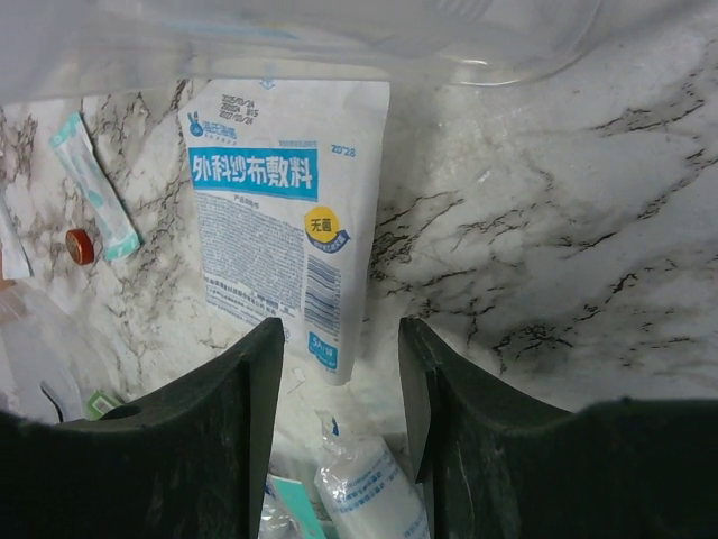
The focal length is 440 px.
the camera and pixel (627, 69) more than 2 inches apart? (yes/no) yes
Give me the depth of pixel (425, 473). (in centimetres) roughly 10.5 centimetres
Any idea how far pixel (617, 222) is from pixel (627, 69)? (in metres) roughly 0.036 metres
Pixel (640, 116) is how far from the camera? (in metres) roughly 0.102 metres
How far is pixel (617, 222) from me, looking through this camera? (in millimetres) roughly 112 millimetres
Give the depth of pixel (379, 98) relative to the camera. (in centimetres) roughly 12.3 centimetres
